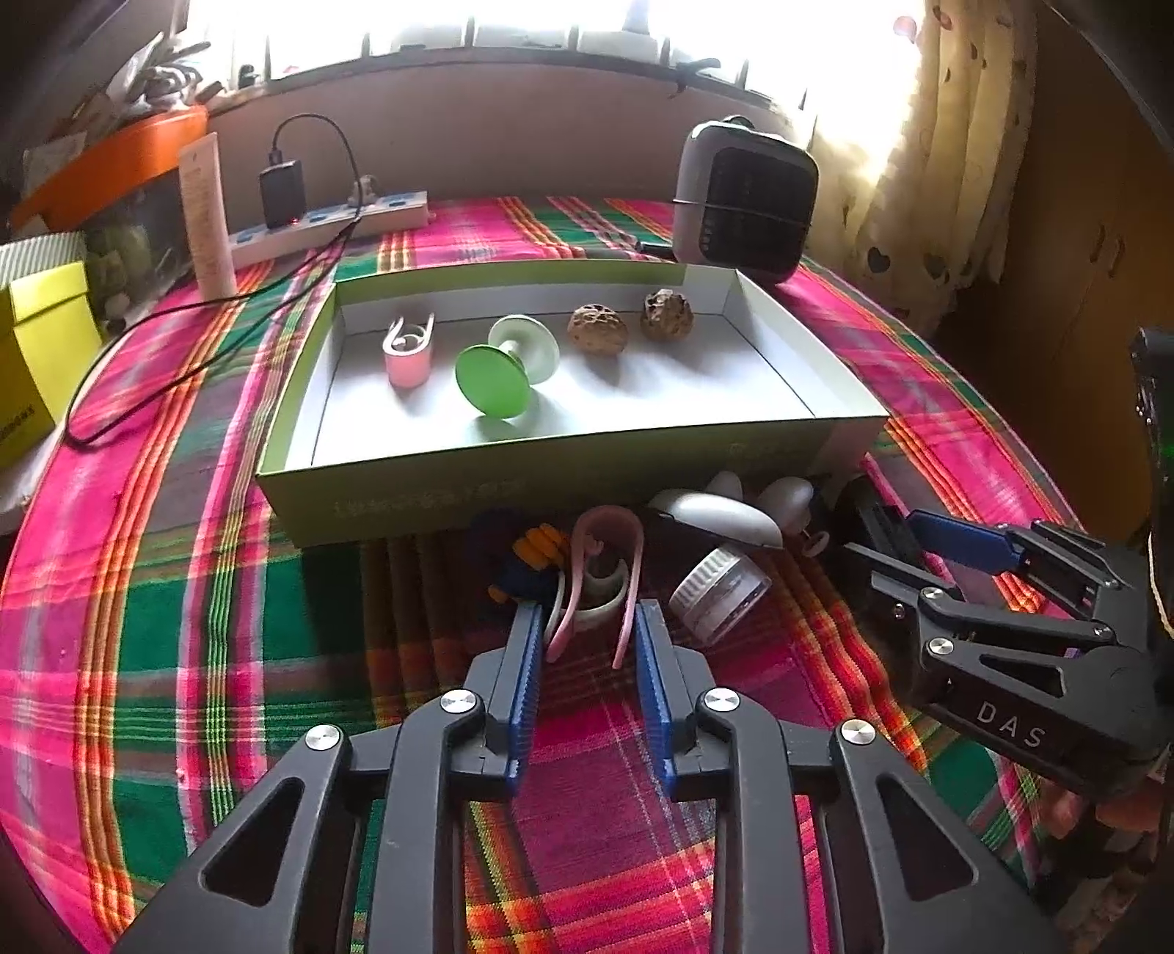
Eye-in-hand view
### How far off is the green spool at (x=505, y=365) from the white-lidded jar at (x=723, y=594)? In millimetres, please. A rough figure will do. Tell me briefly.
roughly 109 millimetres

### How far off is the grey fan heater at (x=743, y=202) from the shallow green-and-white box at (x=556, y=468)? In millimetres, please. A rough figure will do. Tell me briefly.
roughly 287 millimetres

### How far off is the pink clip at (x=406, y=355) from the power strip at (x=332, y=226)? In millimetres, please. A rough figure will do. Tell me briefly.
roughly 291 millimetres

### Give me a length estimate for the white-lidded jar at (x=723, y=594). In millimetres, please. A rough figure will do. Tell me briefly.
Somewhere around 27 millimetres.

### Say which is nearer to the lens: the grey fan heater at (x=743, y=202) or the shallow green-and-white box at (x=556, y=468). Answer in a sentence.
Pretty sure it's the shallow green-and-white box.

